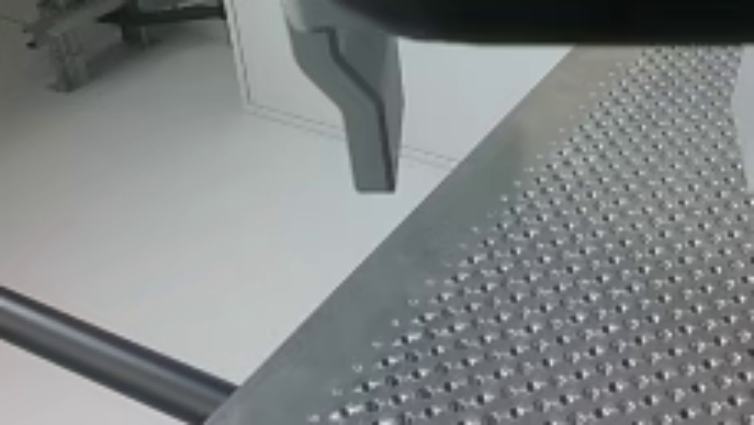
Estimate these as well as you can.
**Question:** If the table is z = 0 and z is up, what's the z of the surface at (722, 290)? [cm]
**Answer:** 0.0 cm.

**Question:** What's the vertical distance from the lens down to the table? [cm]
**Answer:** 40.3 cm.

